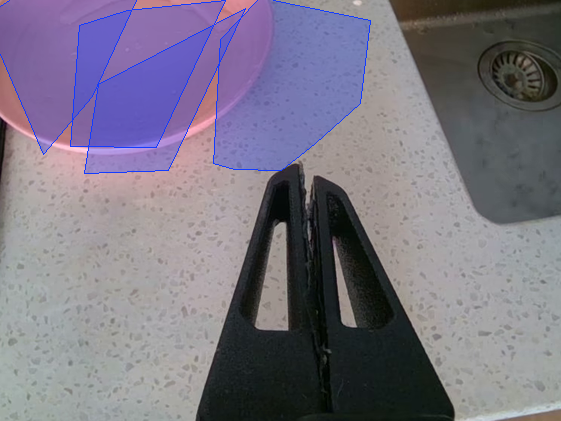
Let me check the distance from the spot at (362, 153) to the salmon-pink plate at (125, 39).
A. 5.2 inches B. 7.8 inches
B.
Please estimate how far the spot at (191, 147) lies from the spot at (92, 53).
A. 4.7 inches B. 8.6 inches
A.
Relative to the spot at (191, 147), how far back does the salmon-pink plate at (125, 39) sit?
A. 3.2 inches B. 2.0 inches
B.
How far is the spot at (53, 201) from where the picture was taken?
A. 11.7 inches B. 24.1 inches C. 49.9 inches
A.
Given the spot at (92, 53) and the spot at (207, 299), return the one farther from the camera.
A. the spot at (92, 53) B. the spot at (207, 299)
A.
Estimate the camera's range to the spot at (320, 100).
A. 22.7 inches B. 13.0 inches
B.
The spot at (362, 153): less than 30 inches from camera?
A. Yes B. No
A.
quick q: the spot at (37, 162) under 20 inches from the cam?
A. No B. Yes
B.
